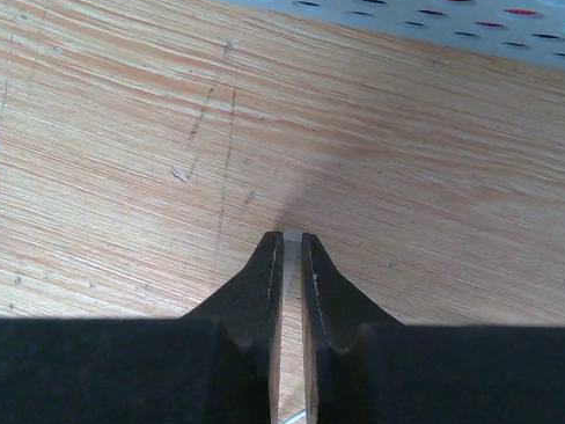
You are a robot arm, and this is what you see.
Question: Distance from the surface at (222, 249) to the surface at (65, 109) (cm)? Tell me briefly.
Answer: roughly 6.9 centimetres

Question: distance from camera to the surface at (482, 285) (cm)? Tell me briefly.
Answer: Roughly 15.8 centimetres from the viewpoint.

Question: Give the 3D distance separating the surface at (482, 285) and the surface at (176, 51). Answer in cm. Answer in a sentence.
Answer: It comes to 13.1 centimetres.

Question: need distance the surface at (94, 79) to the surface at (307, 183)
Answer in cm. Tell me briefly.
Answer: About 7.7 centimetres, straight-line.

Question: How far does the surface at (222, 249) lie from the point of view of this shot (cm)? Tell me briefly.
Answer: Approximately 15.6 centimetres.

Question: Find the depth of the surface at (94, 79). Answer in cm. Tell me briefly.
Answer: Somewhere near 14.8 centimetres.

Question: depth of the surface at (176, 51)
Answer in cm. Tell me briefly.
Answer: About 14.6 centimetres from the camera.

